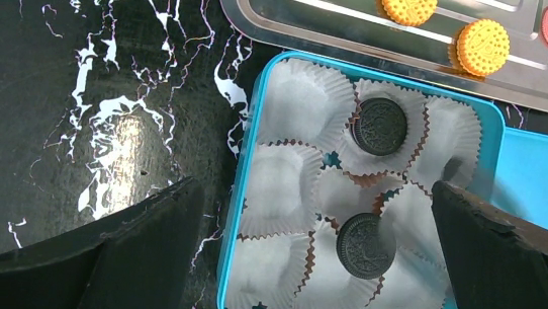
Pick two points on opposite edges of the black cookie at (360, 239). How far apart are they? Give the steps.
Real size ≈ 4.6 cm
Edges: (347, 222), (384, 271)
Apparent size = √((384 - 347)² + (271 - 222)²) = 61 px
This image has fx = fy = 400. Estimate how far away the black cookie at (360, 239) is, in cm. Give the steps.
Distance from the camera = focal length × real size / apparent size = 400 × 4.6 / 61 = 30.2 cm
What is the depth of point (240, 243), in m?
0.270
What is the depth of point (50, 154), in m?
0.266
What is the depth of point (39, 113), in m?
0.263
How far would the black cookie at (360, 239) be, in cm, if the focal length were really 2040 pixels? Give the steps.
Distance from the camera = focal length × real size / apparent size = 2040 × 4.6 / 61 = 153.8 cm
